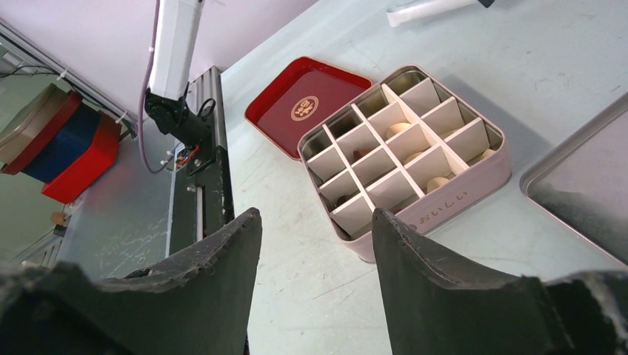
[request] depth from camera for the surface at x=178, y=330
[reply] 6.4 centimeters from the camera.
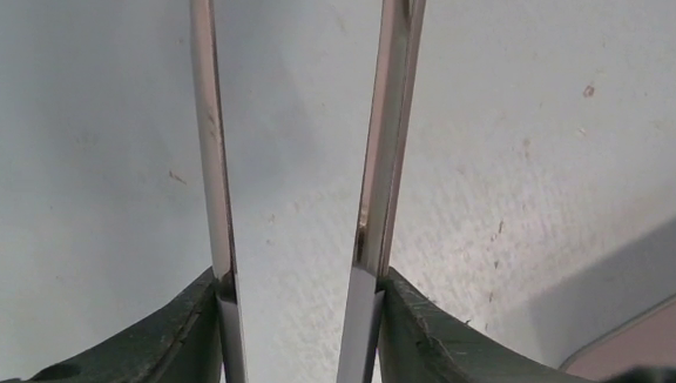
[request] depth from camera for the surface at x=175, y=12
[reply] 13.9 centimeters from the camera.
